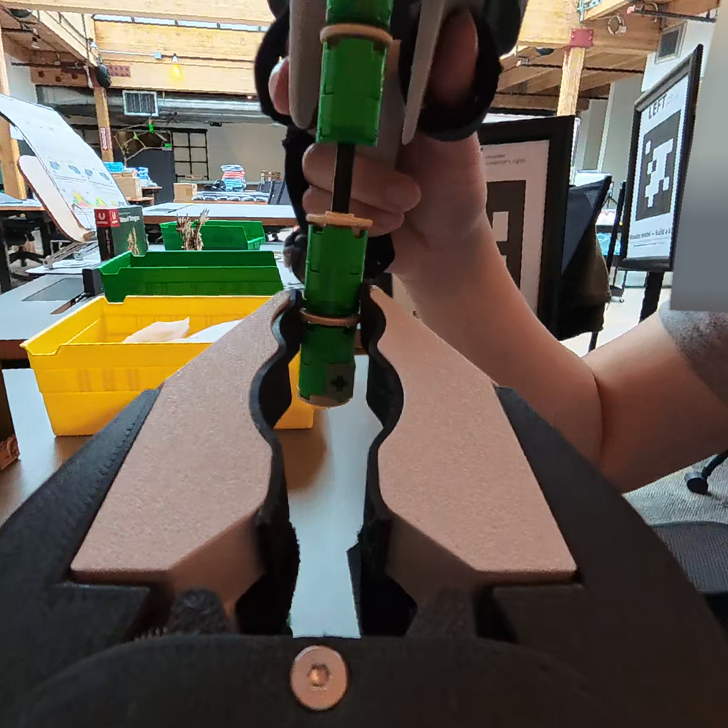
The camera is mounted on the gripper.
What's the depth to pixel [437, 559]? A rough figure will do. 3 inches
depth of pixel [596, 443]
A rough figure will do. 14 inches
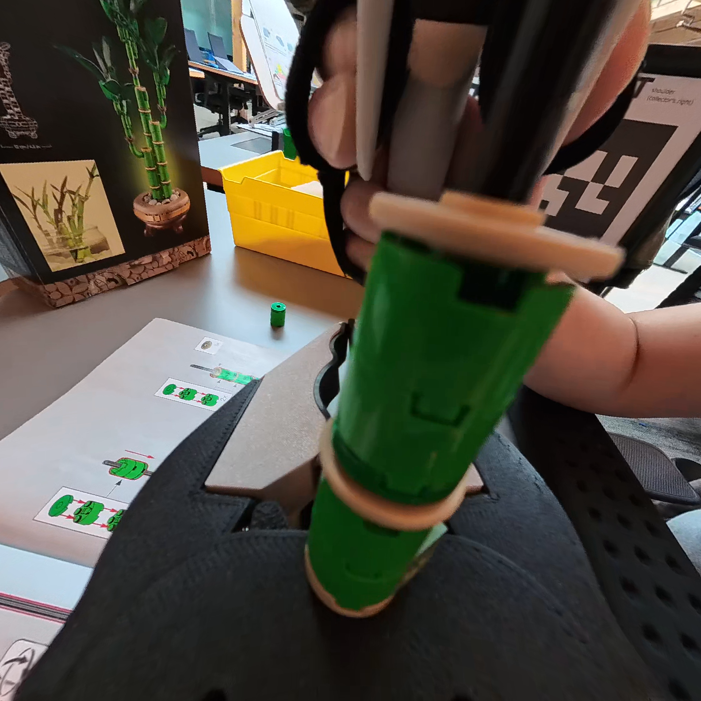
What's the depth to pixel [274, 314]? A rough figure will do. 12 inches
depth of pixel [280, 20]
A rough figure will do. 41 inches
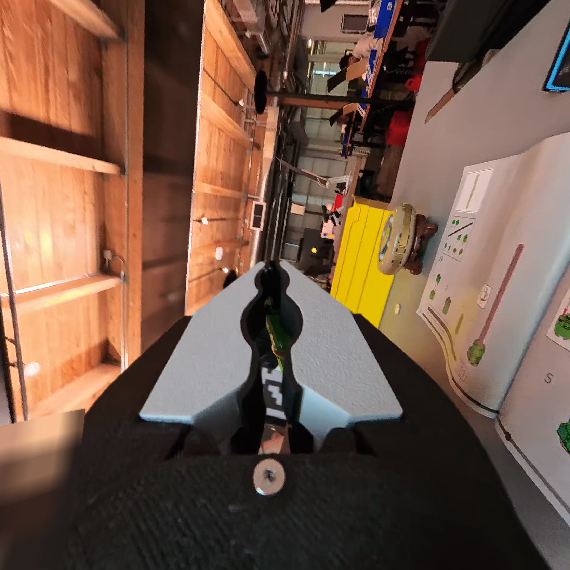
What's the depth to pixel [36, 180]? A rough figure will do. 93 inches
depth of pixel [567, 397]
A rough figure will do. 6 inches
